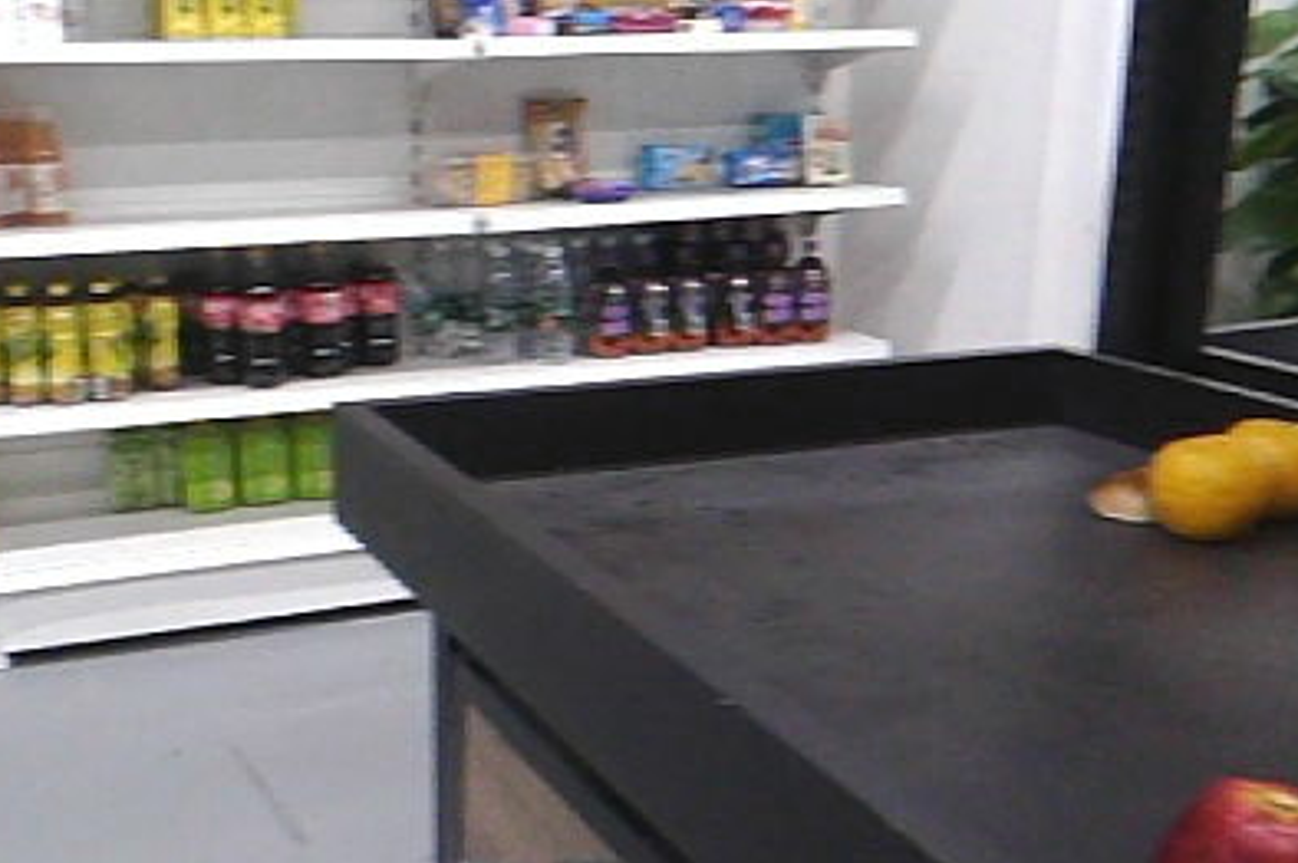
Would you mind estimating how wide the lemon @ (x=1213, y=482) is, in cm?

8

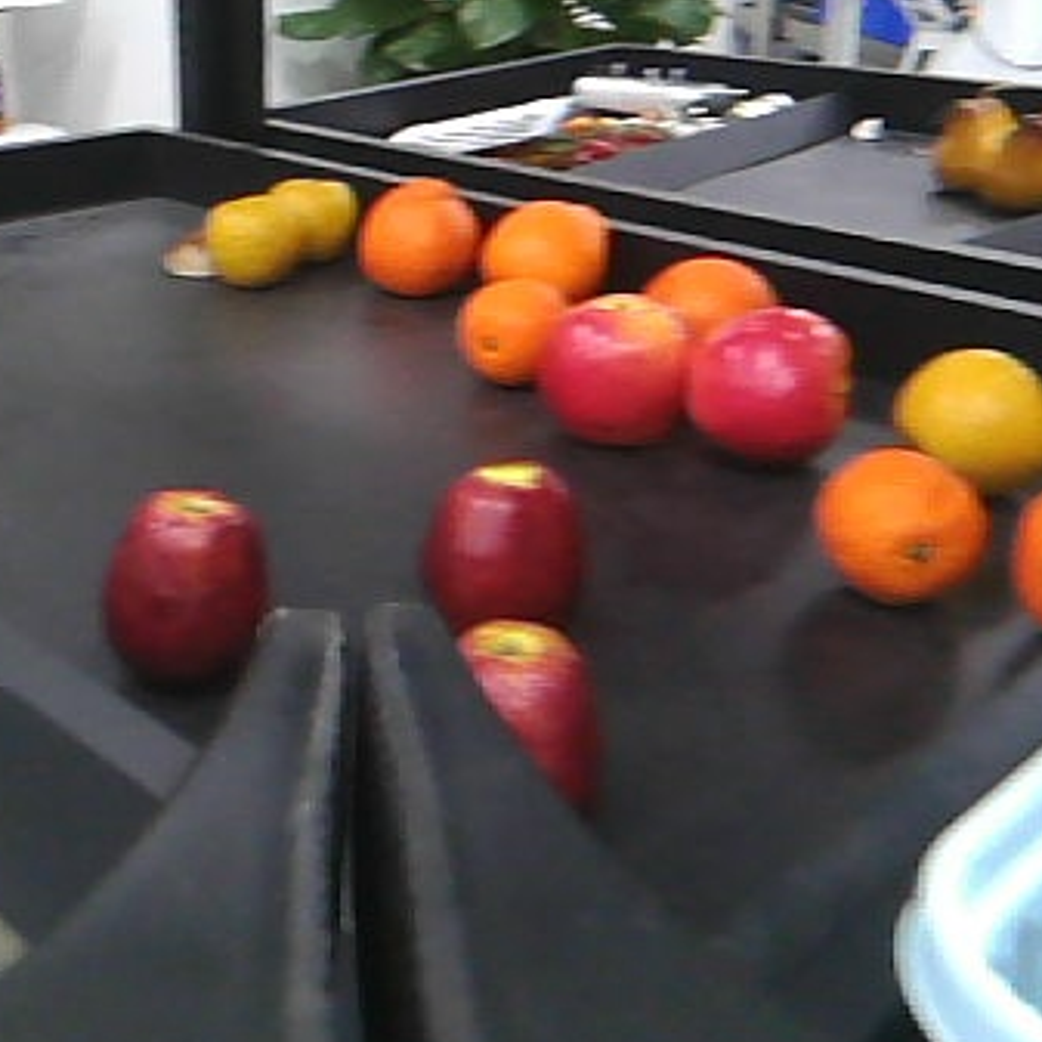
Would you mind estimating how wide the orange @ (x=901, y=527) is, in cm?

7

